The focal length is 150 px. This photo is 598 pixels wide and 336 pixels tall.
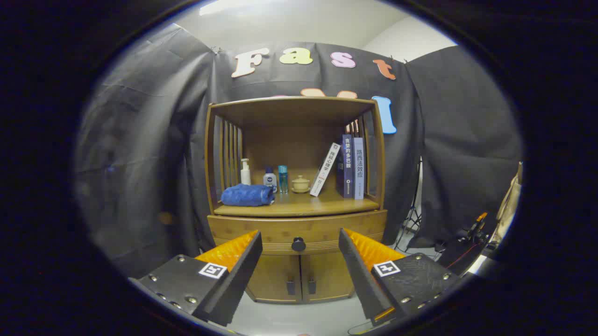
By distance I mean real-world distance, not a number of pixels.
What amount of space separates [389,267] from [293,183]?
2.031 ft

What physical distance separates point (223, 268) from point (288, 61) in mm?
1176

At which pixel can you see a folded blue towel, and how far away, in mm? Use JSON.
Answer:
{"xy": [247, 195], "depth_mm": 466}

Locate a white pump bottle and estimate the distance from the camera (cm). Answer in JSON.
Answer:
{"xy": [245, 172], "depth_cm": 64.3}

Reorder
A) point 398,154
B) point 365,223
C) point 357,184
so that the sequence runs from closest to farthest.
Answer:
point 365,223 → point 357,184 → point 398,154

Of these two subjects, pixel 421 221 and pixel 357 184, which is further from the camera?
pixel 421 221

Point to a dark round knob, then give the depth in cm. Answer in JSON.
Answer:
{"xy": [299, 244], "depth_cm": 36.9}

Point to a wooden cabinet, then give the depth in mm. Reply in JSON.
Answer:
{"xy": [297, 219], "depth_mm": 391}

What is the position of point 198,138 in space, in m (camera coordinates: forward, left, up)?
(0.718, 0.604, 0.236)

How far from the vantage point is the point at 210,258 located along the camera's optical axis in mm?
78

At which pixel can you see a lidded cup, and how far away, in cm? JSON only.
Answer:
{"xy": [300, 184], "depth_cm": 66.4}

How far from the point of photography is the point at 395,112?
32.46 inches

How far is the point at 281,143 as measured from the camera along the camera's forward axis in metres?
0.74

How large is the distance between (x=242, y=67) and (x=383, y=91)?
1004 mm

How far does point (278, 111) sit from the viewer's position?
502 mm

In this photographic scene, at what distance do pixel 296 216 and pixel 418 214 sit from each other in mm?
1216

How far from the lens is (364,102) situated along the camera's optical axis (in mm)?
415

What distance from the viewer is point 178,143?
0.61 m

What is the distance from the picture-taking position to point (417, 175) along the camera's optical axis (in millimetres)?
924

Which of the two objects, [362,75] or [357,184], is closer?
[357,184]

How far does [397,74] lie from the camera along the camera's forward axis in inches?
31.68

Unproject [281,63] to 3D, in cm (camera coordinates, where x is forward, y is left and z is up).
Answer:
(76.1, 14.5, 86.3)
